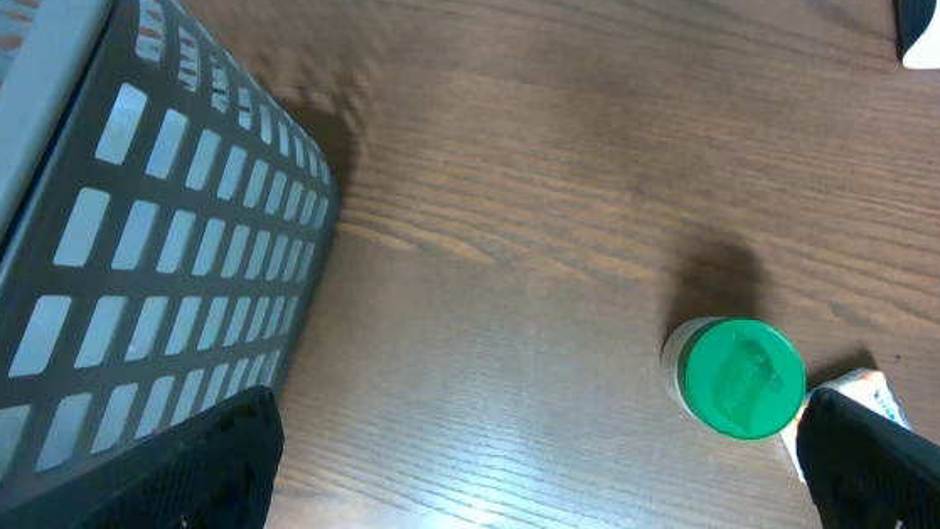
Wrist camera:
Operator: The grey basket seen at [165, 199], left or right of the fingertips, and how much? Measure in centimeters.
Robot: Should be 14.0 centimeters to the left.
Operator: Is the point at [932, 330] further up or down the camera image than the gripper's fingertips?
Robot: The point at [932, 330] is further up in the camera image.
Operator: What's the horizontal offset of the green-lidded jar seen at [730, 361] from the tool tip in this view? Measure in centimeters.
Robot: Estimate: 10.9 centimeters to the right.
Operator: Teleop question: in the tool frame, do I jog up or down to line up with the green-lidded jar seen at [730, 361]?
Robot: Go down.
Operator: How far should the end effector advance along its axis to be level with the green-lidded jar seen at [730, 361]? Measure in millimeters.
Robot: The green-lidded jar seen at [730, 361]: 168 millimeters.
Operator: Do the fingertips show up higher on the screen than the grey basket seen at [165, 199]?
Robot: No.
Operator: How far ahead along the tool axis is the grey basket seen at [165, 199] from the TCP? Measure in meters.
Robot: Around 0.120 meters forward.
